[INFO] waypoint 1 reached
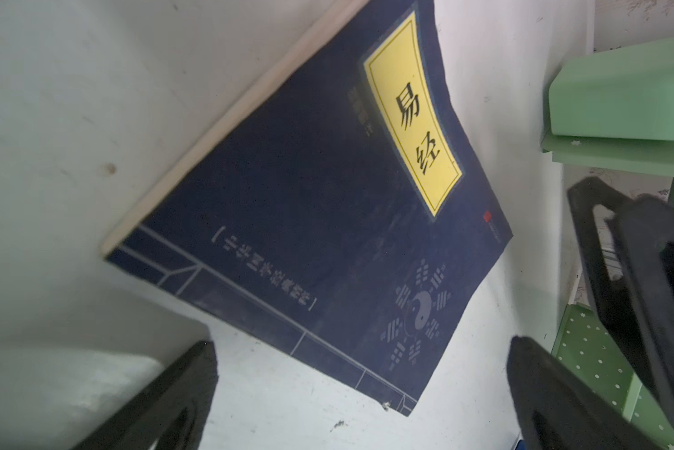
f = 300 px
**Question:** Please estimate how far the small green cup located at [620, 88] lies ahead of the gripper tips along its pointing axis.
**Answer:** 19.9 centimeters

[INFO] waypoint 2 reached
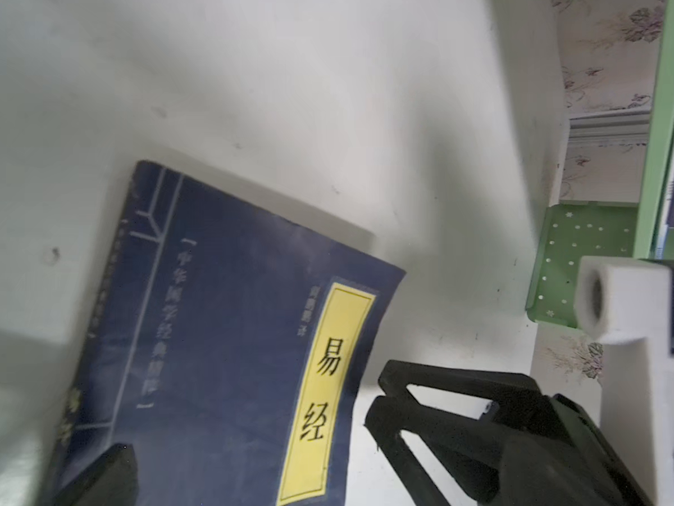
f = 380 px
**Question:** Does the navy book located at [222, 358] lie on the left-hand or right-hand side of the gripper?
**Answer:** left

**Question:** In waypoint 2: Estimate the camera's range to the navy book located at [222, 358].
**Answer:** 13.1 centimeters

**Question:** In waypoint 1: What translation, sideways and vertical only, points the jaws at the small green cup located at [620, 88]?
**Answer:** 22.1 centimeters right, 3.9 centimeters up

